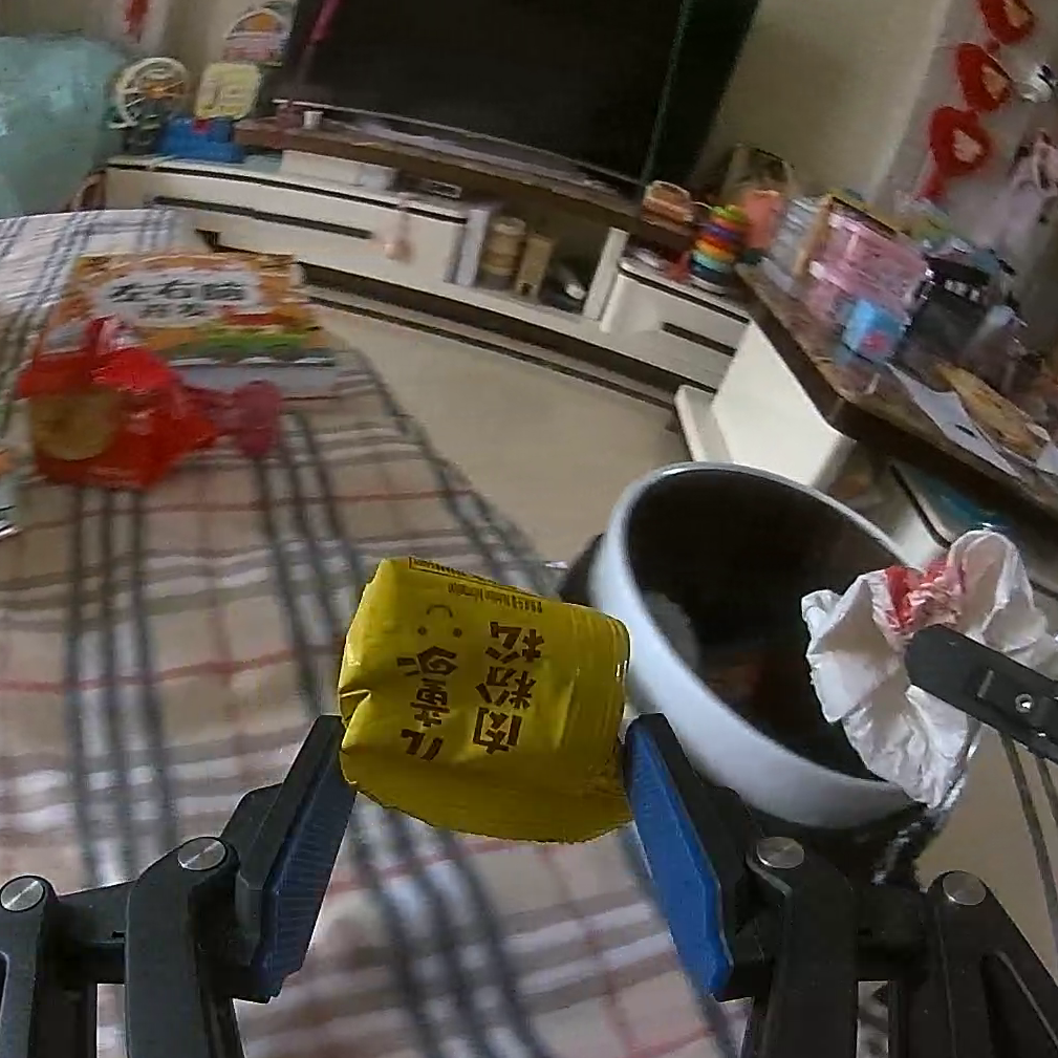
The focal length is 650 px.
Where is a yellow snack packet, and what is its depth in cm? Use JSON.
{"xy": [484, 697], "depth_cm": 10.8}
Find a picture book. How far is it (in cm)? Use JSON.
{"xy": [201, 309], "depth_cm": 32.3}
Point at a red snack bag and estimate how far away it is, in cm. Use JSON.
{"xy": [107, 419], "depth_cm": 21.4}
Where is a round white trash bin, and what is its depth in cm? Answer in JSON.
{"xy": [652, 687], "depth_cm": 22.4}
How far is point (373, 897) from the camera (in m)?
0.158
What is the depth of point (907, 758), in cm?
15.7
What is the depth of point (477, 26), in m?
1.253
